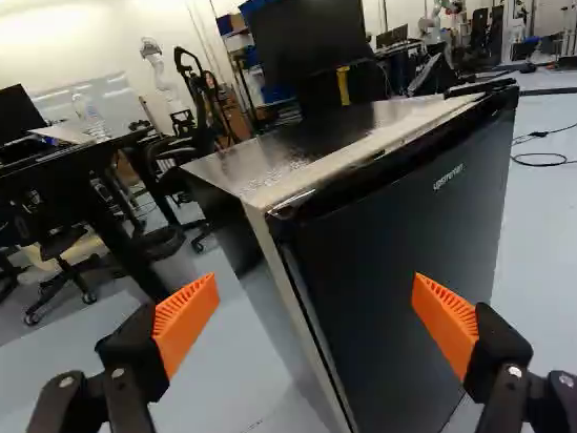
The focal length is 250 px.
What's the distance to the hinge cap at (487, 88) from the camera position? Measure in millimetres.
I'd say 380 mm.

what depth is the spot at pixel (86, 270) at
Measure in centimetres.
Maybe 201.0 cm.

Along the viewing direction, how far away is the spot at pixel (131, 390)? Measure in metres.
Estimated at 0.101 m.

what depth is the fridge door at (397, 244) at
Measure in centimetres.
Its depth is about 27.9 cm.

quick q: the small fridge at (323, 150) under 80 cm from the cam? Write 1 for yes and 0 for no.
1

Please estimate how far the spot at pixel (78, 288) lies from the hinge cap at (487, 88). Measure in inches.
My estimate is 99.0 in.

